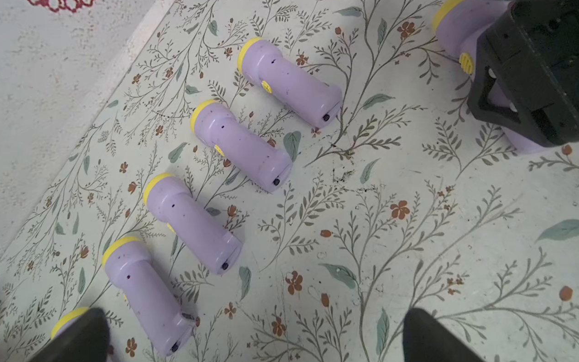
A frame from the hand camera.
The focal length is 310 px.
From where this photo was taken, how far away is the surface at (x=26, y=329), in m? Estimated at 0.419 metres.
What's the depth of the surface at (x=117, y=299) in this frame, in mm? 362 millimetres, roughly.
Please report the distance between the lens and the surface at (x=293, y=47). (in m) Looks like 0.350 metres.
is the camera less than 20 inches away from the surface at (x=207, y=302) yes
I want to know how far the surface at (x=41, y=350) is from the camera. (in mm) That's 76 millimetres.
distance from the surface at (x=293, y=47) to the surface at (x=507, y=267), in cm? Close to 27.3 centimetres.
